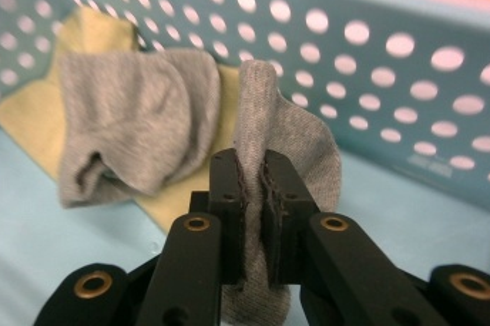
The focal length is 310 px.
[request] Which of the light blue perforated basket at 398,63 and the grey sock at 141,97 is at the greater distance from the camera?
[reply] The grey sock
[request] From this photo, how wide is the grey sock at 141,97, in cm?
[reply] About 7 cm
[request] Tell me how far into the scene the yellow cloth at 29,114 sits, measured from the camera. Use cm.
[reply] About 19 cm
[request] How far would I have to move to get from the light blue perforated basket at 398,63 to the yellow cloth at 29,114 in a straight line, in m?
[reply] About 0.20 m
